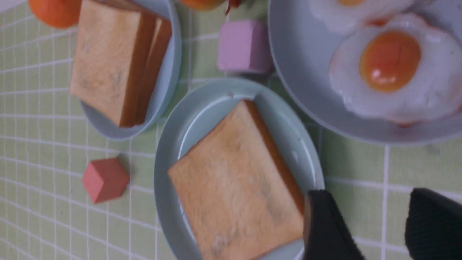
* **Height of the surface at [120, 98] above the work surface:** 0.04 m
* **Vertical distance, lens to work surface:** 0.25 m
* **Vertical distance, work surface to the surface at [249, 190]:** 0.02 m
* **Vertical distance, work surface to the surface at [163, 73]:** 0.00 m
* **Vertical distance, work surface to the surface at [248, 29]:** 0.03 m
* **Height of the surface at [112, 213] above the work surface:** 0.00 m
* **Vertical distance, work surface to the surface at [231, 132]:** 0.02 m
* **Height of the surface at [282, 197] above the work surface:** 0.02 m
